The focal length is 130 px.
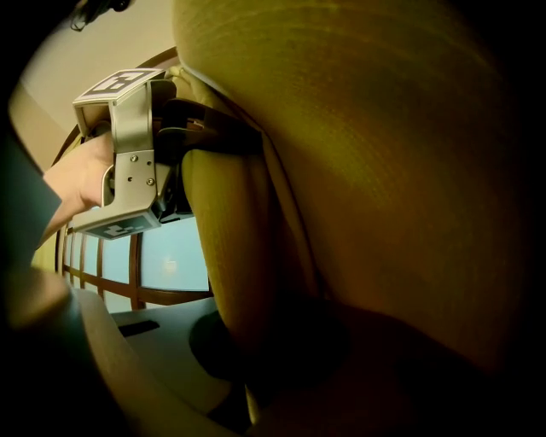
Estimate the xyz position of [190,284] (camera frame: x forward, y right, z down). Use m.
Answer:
(0.243, -0.189, 0.149)

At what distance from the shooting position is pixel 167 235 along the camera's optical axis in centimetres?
27.5

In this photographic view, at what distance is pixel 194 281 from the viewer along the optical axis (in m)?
0.245

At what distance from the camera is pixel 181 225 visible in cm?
28.4

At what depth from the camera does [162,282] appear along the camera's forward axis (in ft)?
0.782

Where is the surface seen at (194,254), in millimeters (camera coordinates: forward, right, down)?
(264, -183, 83)

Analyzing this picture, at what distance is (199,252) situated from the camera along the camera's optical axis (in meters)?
0.266

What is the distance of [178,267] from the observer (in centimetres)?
25.3

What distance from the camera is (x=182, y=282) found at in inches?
9.58

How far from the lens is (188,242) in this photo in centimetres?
27.2

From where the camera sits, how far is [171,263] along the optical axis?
0.255 meters
